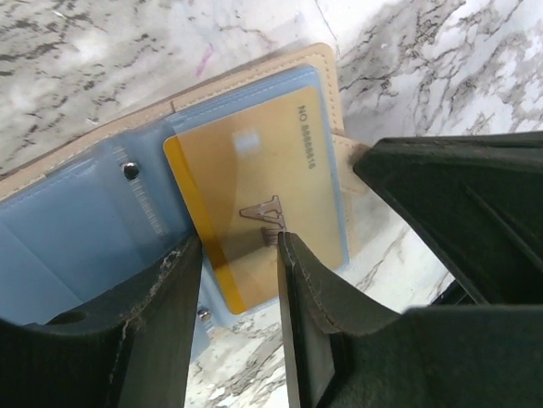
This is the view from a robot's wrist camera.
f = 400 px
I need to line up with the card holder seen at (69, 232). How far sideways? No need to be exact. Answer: Left 5 centimetres.
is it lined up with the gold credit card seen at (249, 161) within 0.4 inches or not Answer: No.
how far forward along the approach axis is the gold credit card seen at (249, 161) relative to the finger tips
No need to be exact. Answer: Around 2 centimetres.
